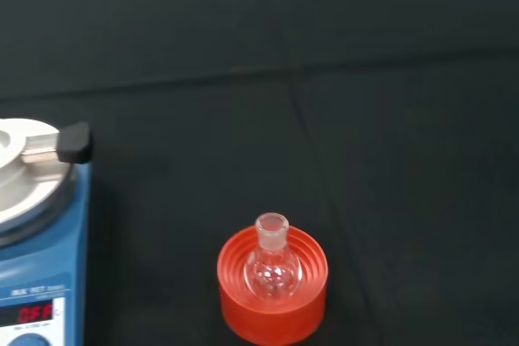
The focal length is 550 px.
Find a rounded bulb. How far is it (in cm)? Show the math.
Pixel: (272, 271)
Endpoints: (253, 251), (300, 263)
Apparent size = √((300 - 253)² + (263 - 251)²) = 49 px
Physical size ≈ 4.2 cm
Depth = focal length × physical size / apparent size = 550 × 4.2 / 49 = 47.1 cm
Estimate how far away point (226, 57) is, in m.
0.789
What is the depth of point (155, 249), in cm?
54.7
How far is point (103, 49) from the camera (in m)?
0.812
